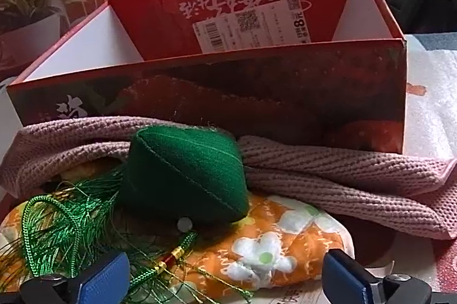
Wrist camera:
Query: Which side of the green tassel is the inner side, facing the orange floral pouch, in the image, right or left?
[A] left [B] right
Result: [B] right
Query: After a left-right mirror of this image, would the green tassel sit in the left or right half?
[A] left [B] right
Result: [B] right
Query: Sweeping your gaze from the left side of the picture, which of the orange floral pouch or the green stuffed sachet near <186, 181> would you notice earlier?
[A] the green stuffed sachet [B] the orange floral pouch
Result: [A] the green stuffed sachet
